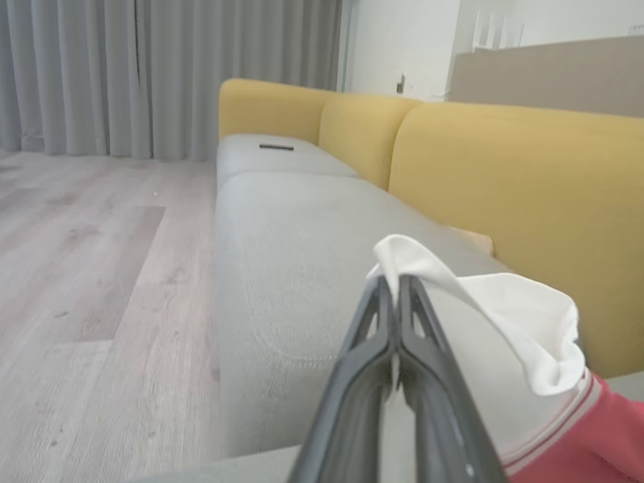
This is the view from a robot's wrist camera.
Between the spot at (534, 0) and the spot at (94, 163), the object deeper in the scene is the spot at (94, 163).
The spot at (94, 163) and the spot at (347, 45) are 2.0 m apart.
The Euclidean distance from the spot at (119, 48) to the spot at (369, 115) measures 2.3 m.
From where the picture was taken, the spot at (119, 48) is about 3.1 m away.
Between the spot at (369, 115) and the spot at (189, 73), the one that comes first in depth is the spot at (369, 115).
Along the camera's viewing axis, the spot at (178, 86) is 3.2 m out.
